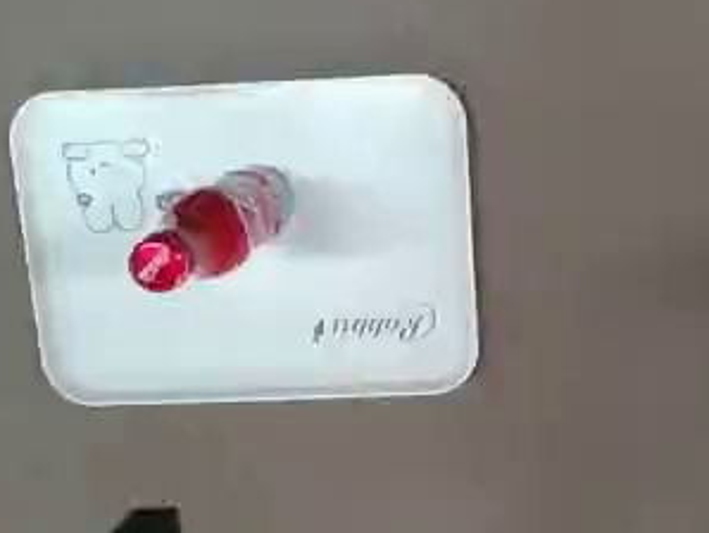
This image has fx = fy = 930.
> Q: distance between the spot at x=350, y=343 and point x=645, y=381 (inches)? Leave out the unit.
8.3
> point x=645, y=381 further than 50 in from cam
Nope.
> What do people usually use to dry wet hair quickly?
A hairdryer
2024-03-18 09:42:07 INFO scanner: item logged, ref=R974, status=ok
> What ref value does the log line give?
The log line gives the ref as R974.
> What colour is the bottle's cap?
The bottle's cap is red.
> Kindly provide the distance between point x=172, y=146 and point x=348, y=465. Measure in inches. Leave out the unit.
10.1
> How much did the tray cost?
The photo doesn't show what the tray cost, so I can't tell.
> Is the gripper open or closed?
I can't tell, because only a small dark piece shows at the bottom edge of the photo.
